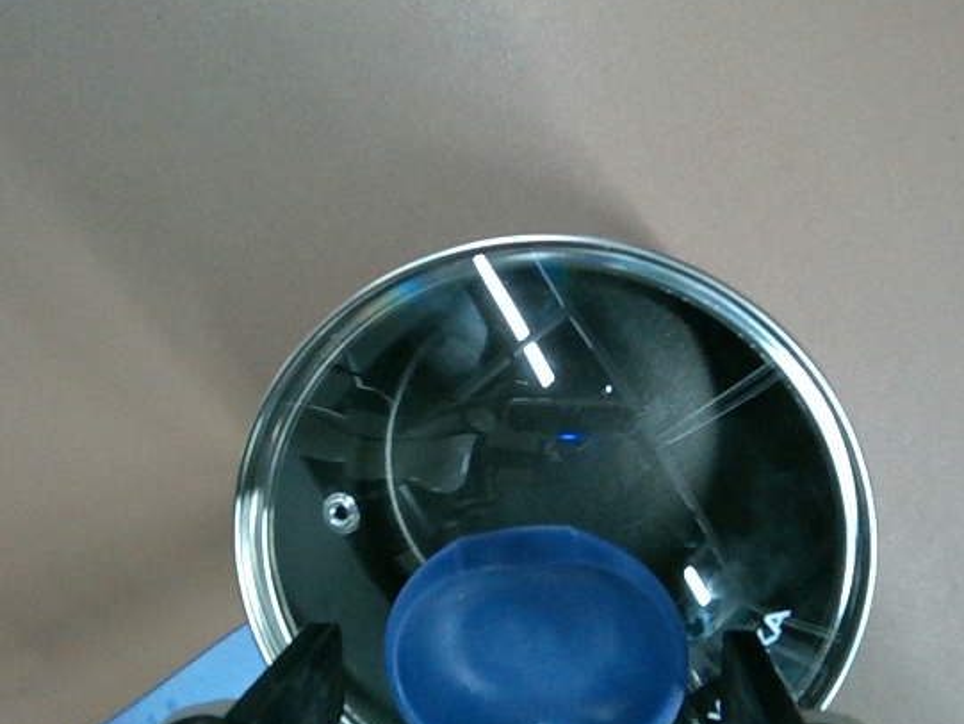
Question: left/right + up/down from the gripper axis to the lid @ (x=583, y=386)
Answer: right 1 cm / up 7 cm

